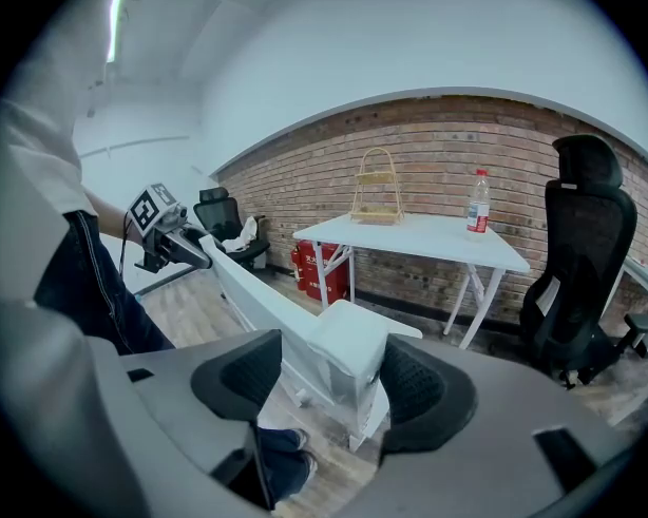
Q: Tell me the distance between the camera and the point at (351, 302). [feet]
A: 4.1 ft
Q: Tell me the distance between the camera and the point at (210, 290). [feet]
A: 5.6 ft
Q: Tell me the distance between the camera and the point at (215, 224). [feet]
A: 5.3 ft
